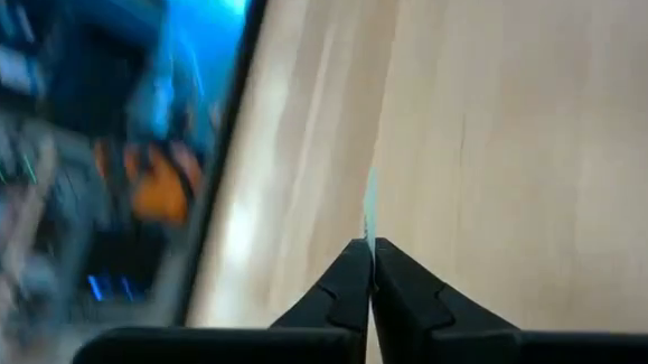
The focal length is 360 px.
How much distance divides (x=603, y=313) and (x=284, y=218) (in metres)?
0.25

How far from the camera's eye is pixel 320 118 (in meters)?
0.36

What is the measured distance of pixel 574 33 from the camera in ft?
0.68

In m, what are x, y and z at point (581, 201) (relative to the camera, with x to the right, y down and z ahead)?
(0.130, 0.010, 0.181)

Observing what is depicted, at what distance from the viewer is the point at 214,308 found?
0.40 m

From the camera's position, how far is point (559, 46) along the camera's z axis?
0.21 metres

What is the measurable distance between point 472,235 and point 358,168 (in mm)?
113

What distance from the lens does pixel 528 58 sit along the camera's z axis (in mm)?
222

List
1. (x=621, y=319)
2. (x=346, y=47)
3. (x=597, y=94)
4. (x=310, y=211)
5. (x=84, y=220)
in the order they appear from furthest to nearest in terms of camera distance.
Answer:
(x=84, y=220)
(x=346, y=47)
(x=310, y=211)
(x=597, y=94)
(x=621, y=319)

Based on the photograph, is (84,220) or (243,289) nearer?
(243,289)

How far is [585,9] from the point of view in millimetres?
206

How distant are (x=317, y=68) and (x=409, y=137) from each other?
158 millimetres

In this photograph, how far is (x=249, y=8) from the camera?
532mm

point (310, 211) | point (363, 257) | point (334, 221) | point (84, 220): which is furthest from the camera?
point (84, 220)

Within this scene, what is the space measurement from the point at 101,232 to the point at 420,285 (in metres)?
0.77

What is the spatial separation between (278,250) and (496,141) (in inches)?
8.47

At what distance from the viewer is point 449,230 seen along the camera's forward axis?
22.7cm

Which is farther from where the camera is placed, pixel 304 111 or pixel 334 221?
pixel 304 111

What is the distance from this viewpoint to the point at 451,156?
24.1 cm

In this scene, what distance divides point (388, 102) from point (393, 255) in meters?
0.22

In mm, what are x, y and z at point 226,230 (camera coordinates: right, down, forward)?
(-115, 57, 426)

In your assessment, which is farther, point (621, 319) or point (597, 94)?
point (597, 94)

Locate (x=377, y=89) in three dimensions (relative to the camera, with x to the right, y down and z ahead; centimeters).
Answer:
(4.6, -7.9, 31.1)
